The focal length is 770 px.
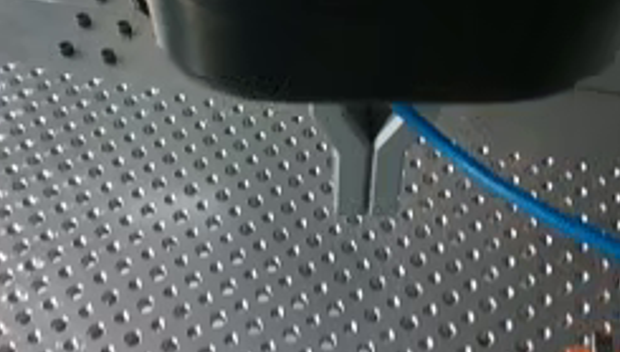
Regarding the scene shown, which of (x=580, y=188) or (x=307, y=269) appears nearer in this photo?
(x=307, y=269)

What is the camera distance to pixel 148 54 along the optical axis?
0.531m

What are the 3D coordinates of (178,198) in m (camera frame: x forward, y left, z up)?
(0.458, 0.078, -0.014)

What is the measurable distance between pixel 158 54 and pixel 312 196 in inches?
6.28

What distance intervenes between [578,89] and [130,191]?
0.302 meters

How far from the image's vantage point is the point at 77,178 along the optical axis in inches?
18.36

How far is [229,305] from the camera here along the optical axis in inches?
16.42

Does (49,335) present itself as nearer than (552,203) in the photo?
Yes

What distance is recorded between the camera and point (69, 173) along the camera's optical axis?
468 mm

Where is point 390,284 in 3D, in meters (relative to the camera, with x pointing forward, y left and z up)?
(0.425, -0.045, -0.060)

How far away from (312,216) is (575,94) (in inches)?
7.99

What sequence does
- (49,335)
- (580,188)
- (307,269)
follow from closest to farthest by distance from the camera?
(49,335), (307,269), (580,188)

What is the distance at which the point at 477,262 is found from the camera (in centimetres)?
43.5

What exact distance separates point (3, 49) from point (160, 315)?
0.787ft

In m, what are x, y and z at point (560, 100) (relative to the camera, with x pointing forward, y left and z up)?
(0.513, -0.167, 0.051)

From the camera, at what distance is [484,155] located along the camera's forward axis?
19.01 inches

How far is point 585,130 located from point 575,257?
9.9 centimetres

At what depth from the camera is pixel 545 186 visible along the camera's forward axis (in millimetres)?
471

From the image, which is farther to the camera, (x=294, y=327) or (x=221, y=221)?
(x=221, y=221)

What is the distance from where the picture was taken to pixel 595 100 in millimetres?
513

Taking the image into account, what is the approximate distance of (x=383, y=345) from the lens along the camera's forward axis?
1.326 ft

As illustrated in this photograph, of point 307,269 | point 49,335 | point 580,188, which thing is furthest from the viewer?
point 580,188

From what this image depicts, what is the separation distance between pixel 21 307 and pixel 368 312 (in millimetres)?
185
